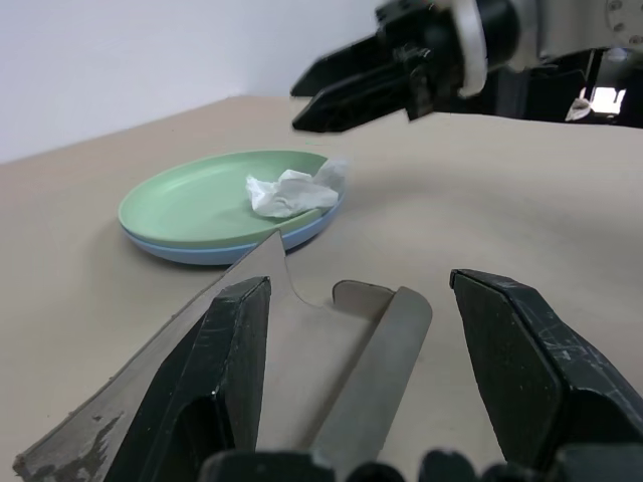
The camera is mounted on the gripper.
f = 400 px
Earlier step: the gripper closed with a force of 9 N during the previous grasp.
Operator: Report the depth value at the mint green plate at (x=192, y=206). Report lengths in centimetres. Spell it out.
Robot: thirty-six centimetres
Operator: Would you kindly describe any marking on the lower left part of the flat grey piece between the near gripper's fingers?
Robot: It has dark, irregular patches that look like worn or stained areas.
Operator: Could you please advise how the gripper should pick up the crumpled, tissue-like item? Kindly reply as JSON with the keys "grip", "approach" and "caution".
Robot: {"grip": "gentle pinch on a raised fold", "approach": "from above", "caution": "avoid pressing on or dragging the plate beneath it"}
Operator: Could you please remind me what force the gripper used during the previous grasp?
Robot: The gripper used a force of 9 N during the previous grasp.
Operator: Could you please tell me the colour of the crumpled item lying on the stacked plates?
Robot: White
